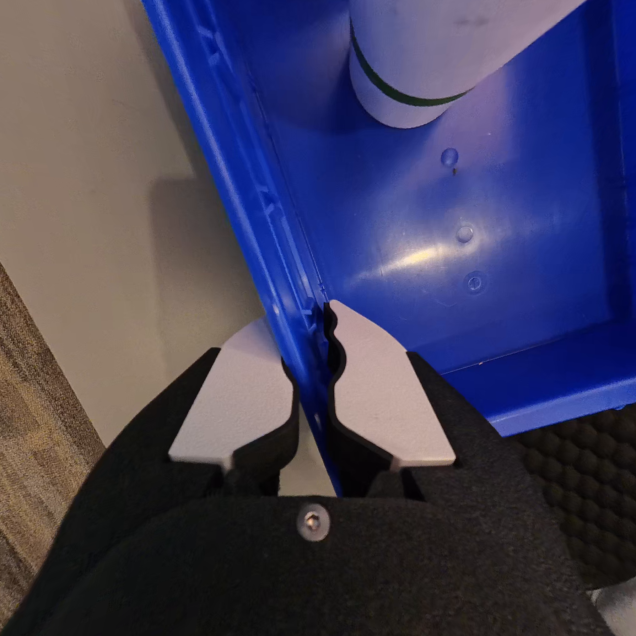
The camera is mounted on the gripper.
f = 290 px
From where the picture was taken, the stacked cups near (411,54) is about 91 mm away.
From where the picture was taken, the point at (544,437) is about 189 mm away.
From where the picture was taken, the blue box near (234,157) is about 84 mm away.
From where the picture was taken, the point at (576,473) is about 195 mm away.
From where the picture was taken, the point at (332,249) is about 172 mm away.
